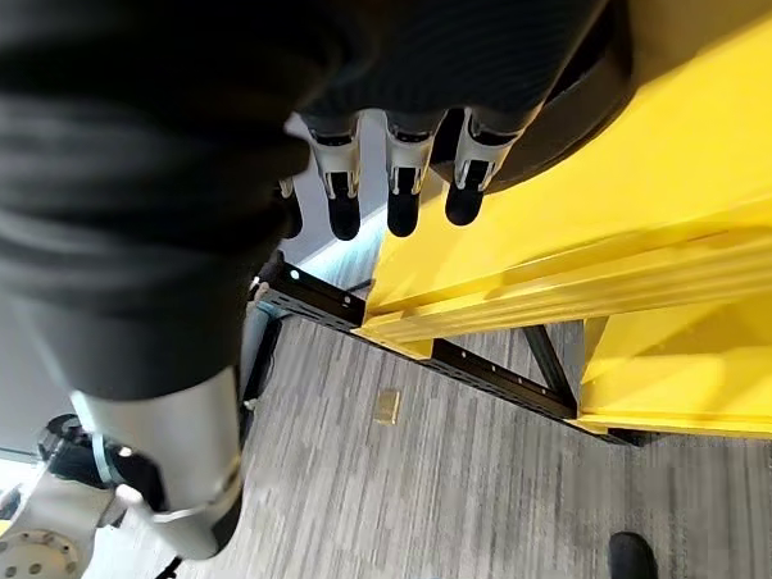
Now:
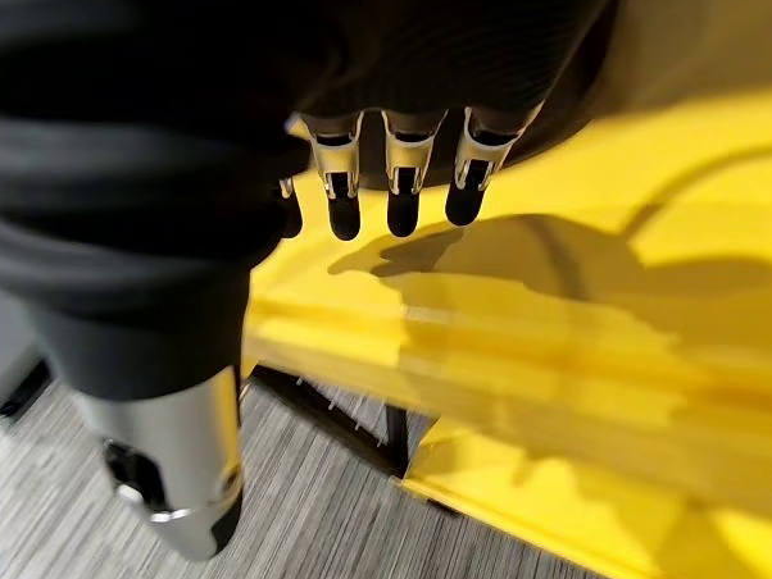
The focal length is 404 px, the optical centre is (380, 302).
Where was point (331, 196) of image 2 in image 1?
on the gripper
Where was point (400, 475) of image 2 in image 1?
[573, 415]
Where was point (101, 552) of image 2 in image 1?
[338, 554]
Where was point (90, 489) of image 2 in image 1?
[310, 508]
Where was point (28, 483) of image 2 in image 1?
[262, 517]
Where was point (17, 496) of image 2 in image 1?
[257, 529]
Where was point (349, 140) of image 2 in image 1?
on the gripper
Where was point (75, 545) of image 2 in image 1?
[315, 554]
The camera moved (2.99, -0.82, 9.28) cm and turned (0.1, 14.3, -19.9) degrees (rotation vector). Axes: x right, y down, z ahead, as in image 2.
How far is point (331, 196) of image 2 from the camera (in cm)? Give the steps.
In image 1: it moves with the camera, so can't triangulate
Estimated depth ≈ 16.0 cm
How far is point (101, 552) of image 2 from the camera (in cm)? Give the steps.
In image 1: (338, 554)
Lens distortion: small
Without the rotation = (338, 554) rotated by (-0.1, -14.3, 19.9) degrees = (139, 527)
Disparity in x = 139 − 101 = 38 px
Pixels from centre = 139 − 380 = -241 px
Depth = (focal length × move right − pixels from centre × move ahead) / disparity = (404 × 2.99 − (-241) × 9.28) / 38 = (1207.96 − (-2236.48)) / 38 = 3444.44 / 38 = 90.6 cm
